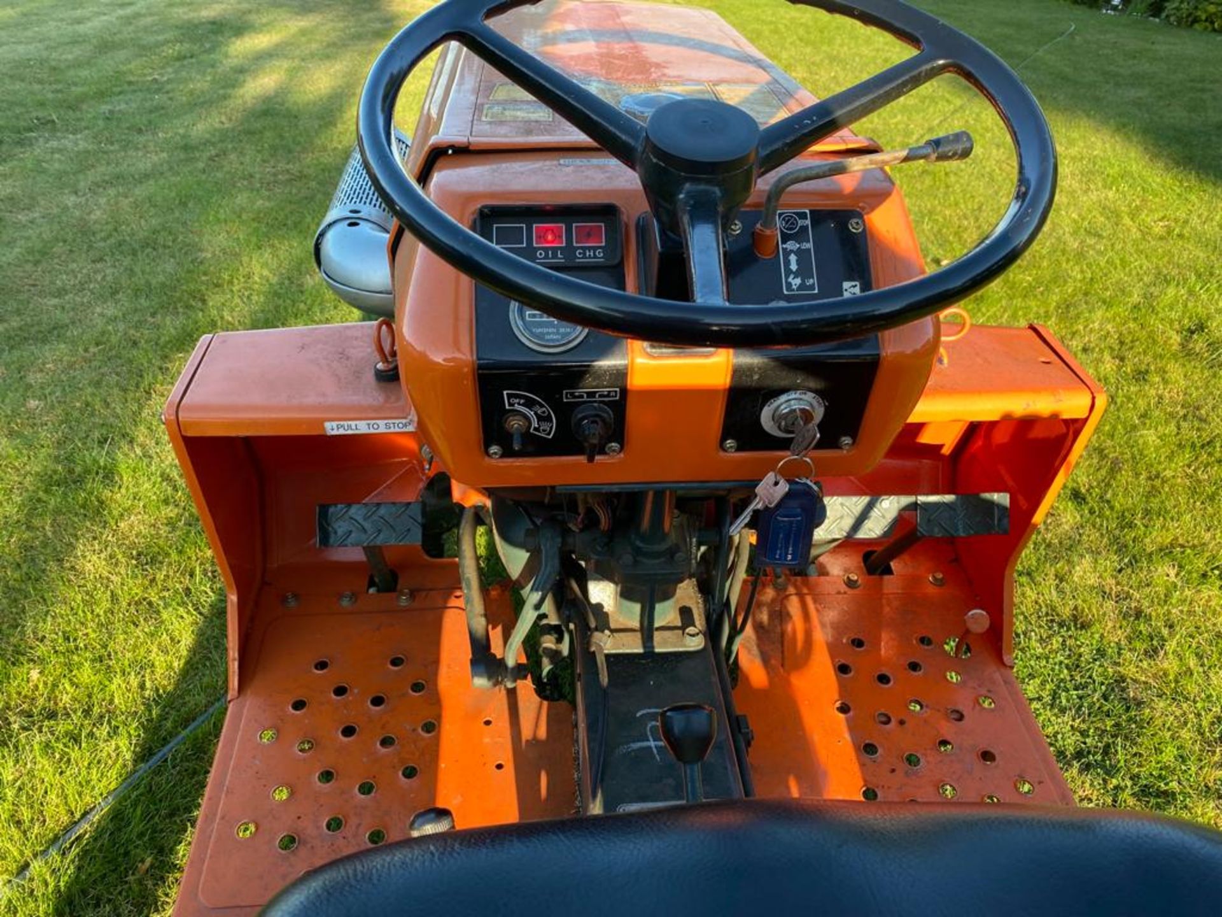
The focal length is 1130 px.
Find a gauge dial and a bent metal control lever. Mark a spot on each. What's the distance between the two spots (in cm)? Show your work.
Gauge dial: at (544, 330), depth ≈ 72.6 cm
Bent metal control lever: at (855, 165), depth ≈ 69.6 cm
Gap in the image plane ≈ 21.7 cm
Depth gap = 72.6 - 69.6 = 3.0 cm
Straight-line distance = √(gap in the image plane² + depth gap²) = √(21.7² + 3.0²) = 21.9 cm
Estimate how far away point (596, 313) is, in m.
0.57
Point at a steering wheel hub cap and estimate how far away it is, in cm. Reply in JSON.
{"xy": [702, 137], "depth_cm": 64.6}
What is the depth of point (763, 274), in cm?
74.8
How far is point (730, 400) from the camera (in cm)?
75.3
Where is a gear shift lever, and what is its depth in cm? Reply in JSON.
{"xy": [689, 742], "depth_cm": 77.0}
